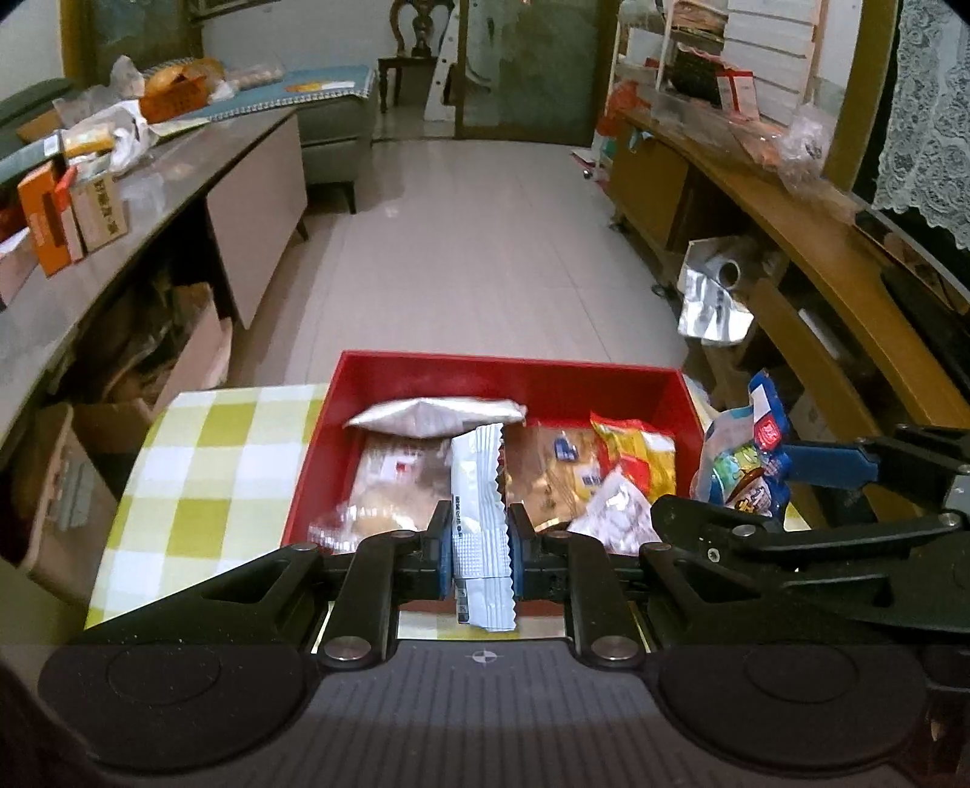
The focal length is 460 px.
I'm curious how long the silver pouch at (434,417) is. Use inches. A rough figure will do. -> Looks like 5 in.
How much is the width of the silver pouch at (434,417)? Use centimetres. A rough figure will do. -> 3 cm wide.
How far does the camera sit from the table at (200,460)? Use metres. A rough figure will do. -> Somewhere near 0.36 m.
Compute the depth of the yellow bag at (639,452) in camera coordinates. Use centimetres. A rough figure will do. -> About 33 cm from the camera.
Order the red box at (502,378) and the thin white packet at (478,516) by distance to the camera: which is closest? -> That's the thin white packet.
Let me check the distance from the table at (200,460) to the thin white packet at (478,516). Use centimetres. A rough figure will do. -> Roughly 35 cm.
